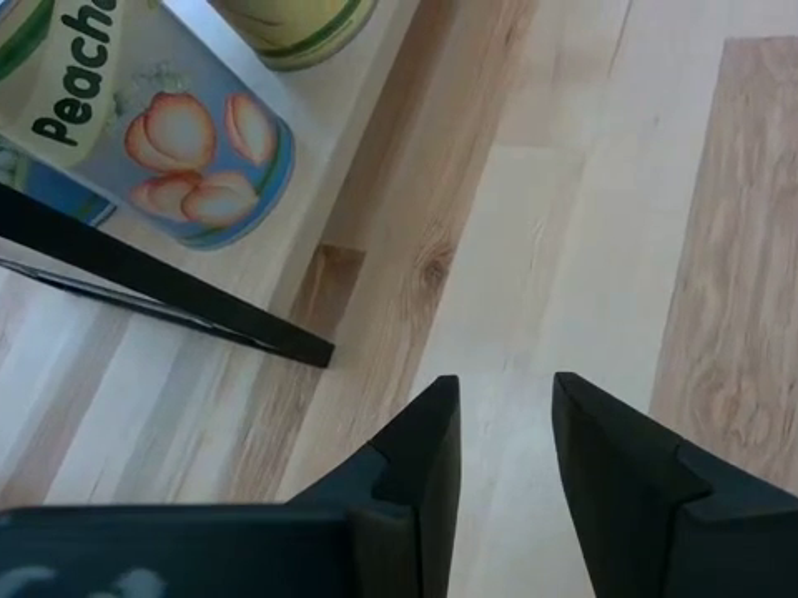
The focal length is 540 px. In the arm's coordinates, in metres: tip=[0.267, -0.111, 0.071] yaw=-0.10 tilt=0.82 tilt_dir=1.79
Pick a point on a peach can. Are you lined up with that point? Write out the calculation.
Peach can: at (87, 75)
Going straight down, the gripper lands at: (566, 456)
Gap right in the picture ≈ -0.104 m
Gap up in the picture ≈ 0.089 m
Picture right, in the arm's axes = (cos(yaw), sin(yaw)) = (cos(-0.10), sin(-0.10)) = (0.995, -0.100)
Picture up, in the arm's axes = (-sin(yaw), cos(yaw)) = (0.100, 0.995)
Move = gap right * picture right + gap up * picture up = -0.104 * (0.995, -0.100) + 0.089 * (0.100, 0.995) = (-0.095, 0.099) m
Target = tip + move = (0.267, -0.111) + (-0.095, 0.099) = (0.172, -0.012) m
Length of the move = sqrt((-0.095)^2 + 0.099^2) = 0.137 m
Lined up (within 0.02 m)? 0.137 >= 0.02, so no
